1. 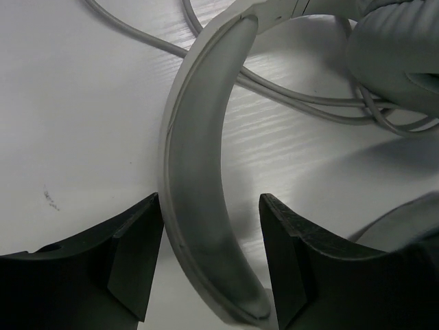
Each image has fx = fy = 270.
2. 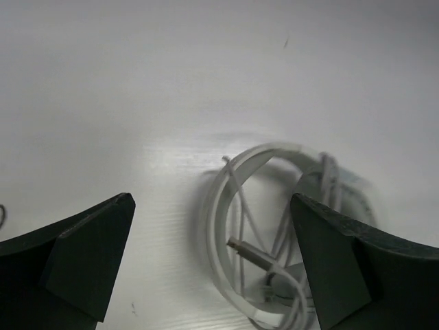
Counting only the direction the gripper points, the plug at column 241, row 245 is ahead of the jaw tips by two centimetres.
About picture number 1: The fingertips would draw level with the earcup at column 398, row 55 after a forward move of two centimetres.
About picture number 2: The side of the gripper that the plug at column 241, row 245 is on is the right.
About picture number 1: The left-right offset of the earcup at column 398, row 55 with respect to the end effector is eight centimetres to the right.
